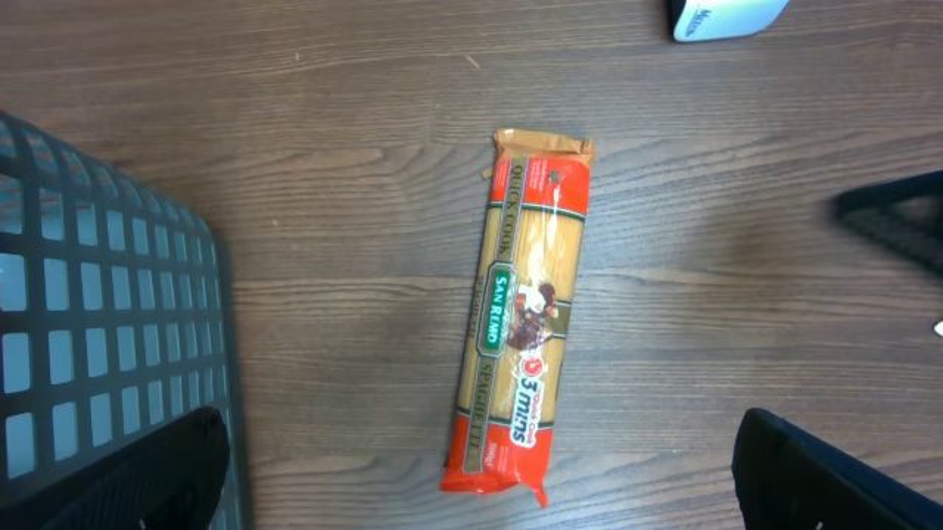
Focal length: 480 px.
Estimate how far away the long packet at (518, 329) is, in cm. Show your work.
Physical span ~ 31.1 cm
Edge pixels: (494, 492), (548, 134)
Span in pixels = sqrt((548 - 494)**2 + (492 - 134)**2) = 362 px
Depth = focal length * physical span / span in pixels = 480 * 31.1 / 362 = 41.2 cm
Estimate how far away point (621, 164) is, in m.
0.441
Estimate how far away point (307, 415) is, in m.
0.441
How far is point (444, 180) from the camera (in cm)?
45.0
